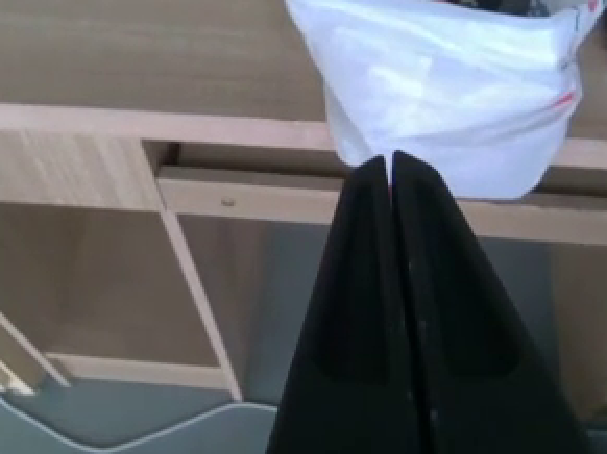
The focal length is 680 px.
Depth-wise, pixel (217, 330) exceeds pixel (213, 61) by 34.7 cm.
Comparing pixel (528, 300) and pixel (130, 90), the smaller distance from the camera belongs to pixel (130, 90).
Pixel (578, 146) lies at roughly 42.4 cm from the camera.
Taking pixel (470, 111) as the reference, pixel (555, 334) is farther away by 71.2 cm.
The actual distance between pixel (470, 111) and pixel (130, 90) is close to 22.4 cm.
